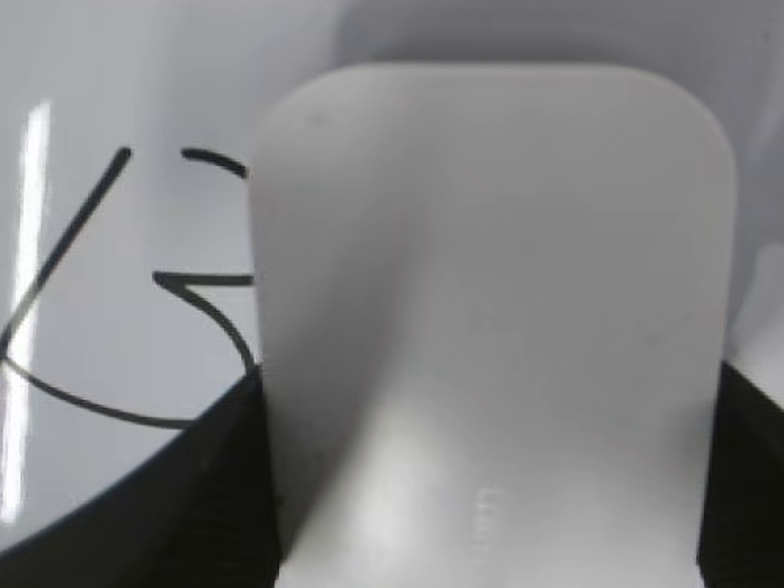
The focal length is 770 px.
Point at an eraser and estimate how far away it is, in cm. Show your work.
Position in the image: (488, 375)
Edges: (261, 359), (718, 359)
Size in pixels = 718 - 261 = 457 px
Real size ≈ 6.3 cm
Distance from the camera = focal length × real size / size in pixels = 770 × 6.3 / 457 = 10.6 cm
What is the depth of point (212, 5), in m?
0.132
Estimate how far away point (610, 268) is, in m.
0.103
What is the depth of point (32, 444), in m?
0.169
